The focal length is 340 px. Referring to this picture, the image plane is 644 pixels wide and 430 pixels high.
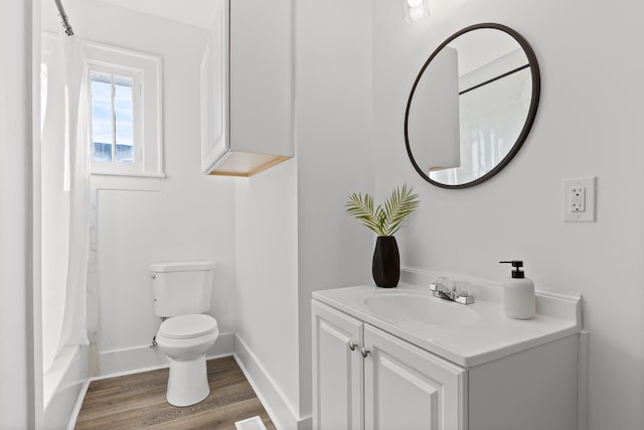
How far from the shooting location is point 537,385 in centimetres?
87

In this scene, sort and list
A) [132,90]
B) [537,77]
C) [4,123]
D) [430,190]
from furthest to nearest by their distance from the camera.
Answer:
1. [132,90]
2. [430,190]
3. [537,77]
4. [4,123]

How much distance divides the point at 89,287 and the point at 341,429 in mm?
1984

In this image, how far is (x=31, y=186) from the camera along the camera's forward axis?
91 cm

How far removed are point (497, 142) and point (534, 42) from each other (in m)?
0.32

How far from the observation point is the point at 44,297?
1659 mm

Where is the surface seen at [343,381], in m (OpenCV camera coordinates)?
(0.07, 0.55, 1.14)

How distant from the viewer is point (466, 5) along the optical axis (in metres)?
1.32

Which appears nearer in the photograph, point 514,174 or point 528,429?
point 528,429

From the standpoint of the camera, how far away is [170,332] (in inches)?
78.6

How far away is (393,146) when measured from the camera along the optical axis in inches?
65.7

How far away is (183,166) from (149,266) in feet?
2.52

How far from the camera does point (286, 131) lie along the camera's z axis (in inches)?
64.5

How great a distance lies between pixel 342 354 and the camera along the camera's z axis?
115 centimetres

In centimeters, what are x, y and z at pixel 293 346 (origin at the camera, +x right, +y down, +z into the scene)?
(-14, 64, 168)

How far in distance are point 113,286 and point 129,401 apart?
76cm

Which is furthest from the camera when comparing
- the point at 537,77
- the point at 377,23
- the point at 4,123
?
the point at 377,23

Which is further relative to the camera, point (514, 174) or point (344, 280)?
point (344, 280)

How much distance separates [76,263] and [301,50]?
5.50ft

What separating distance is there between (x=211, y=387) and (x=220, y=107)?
173cm

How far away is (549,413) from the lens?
901 millimetres

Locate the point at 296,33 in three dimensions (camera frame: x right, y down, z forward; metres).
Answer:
(-0.12, -0.86, 1.63)

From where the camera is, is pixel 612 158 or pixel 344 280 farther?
pixel 344 280
